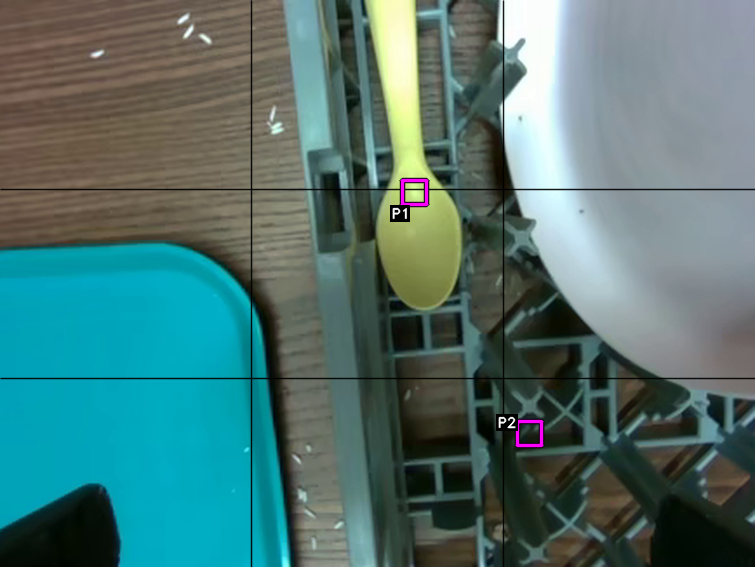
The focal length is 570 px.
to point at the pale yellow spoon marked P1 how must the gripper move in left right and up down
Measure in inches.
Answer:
Lining up the fingers on the pale yellow spoon marked P1 means moving them 0.4 inches right and 0.9 inches up.
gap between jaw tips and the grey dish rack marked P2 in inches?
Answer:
The grey dish rack marked P2 lies roughly 7.3 inches from the fingertips.
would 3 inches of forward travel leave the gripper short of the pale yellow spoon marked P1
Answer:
yes
